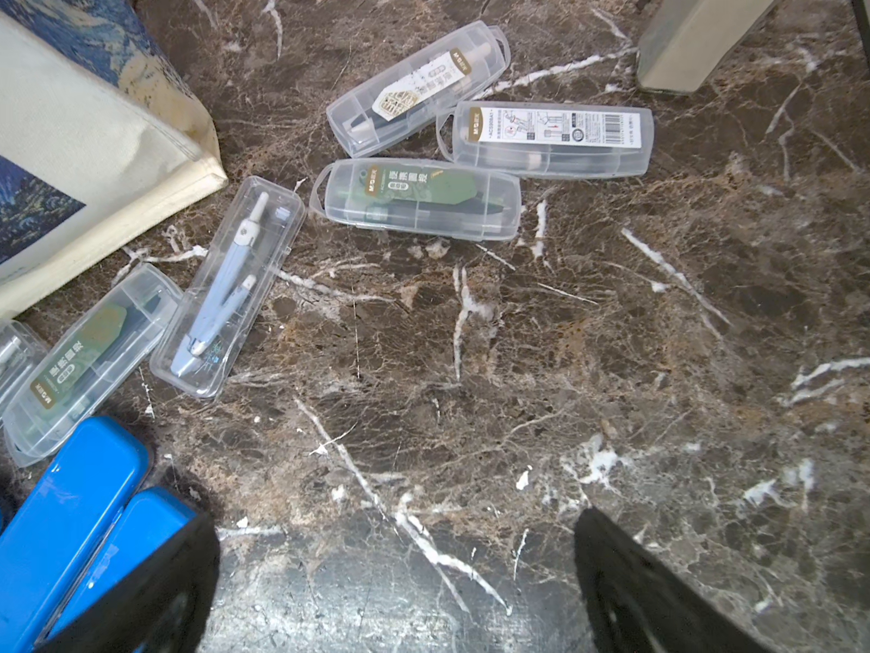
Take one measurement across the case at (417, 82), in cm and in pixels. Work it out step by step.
True span ≈ 4.4 cm
Edge pixels: (404, 59), (436, 114)
Span in pixels = √((436 - 404)² + (114 - 59)²) = 64 px
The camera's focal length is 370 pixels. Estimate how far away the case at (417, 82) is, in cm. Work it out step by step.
Depth = focal length · true span / span in pixels = 370 · 4.4 / 64 = 25.4 cm
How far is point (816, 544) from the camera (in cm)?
20.6
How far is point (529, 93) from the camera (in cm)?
26.6
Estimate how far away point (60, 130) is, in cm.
17.0
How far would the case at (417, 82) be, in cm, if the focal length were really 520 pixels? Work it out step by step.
Depth = focal length · true span / span in pixels = 520 · 4.4 / 64 = 35.8 cm
